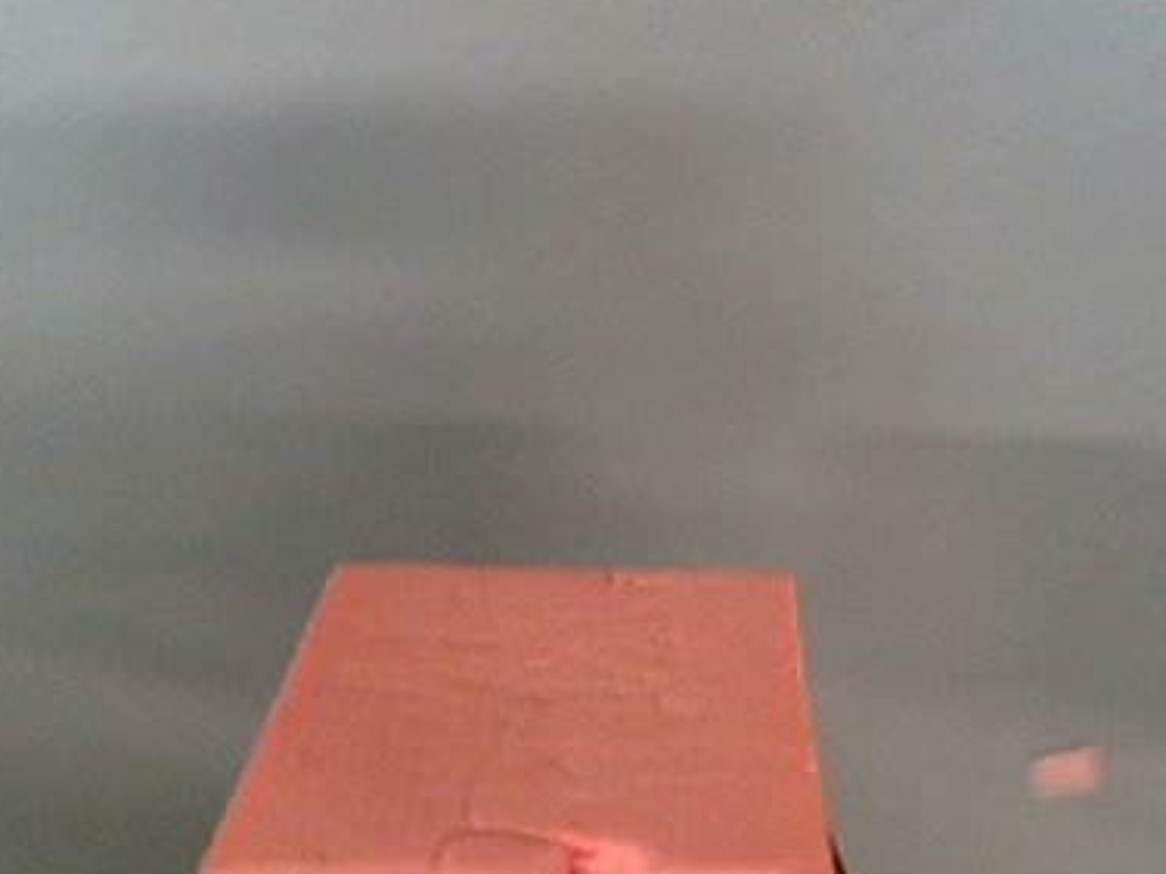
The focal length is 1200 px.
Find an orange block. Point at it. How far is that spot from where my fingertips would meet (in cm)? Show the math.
Where the fingertips would meet: at (552, 841), depth: about 16.4 cm
Orange block: at (516, 866), depth: about 11.9 cm
Ahead = object depth - fingertip depth = 11.9 - 16.4 = -4.5 cm
Right of the fingertips: about -0.1 cm
Down from the fingertips: about -1.4 cm
Straight-line distance = sqrt(ahead^2 + right^2 + down^2) = sqrt((-4.5)^2 + (-0.1)^2 + (-1.4)^2) = 4.7 cm
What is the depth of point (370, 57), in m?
0.271
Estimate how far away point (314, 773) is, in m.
0.127
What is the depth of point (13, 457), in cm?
31.2
